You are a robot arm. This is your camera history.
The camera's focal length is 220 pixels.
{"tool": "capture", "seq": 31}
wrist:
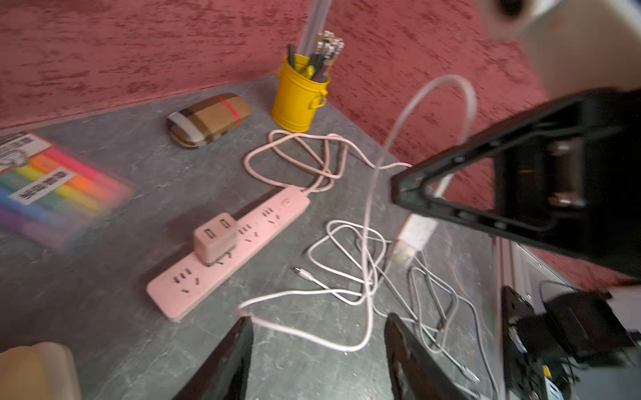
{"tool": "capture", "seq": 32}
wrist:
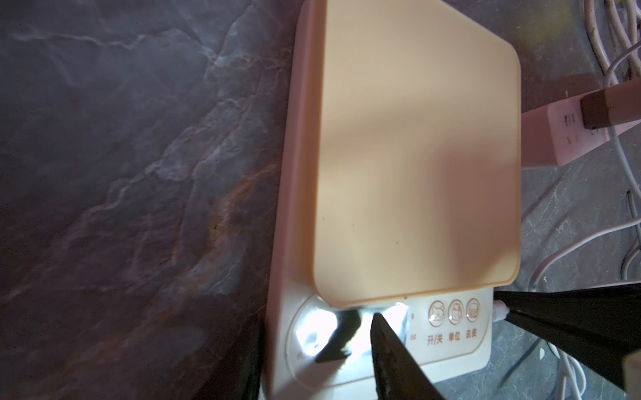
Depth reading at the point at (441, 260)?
It's about 105 mm away.

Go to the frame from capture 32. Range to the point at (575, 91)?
Its depth is about 239 mm.

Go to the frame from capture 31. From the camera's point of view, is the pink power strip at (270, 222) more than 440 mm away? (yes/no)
no

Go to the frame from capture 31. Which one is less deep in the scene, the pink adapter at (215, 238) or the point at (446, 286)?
That would be the pink adapter at (215, 238).

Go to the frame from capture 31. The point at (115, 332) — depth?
215 mm, roughly.

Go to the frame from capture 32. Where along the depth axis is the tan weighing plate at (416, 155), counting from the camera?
That's 104 mm.

